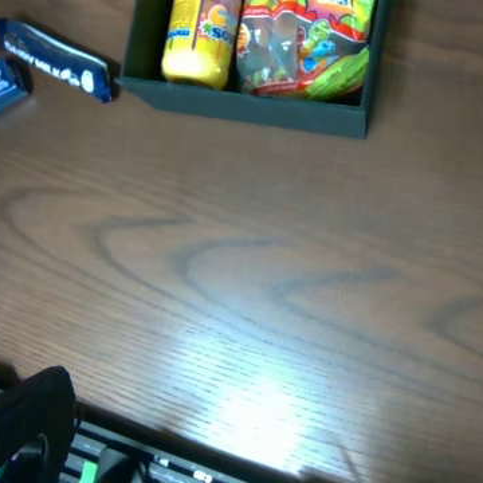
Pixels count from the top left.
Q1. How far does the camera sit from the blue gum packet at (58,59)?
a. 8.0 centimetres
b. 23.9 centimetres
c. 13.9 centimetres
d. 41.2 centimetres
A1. d. 41.2 centimetres

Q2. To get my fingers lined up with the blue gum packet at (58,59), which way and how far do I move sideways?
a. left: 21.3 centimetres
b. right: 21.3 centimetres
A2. a. left: 21.3 centimetres

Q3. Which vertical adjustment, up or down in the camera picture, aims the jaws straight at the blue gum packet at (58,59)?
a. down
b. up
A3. b. up

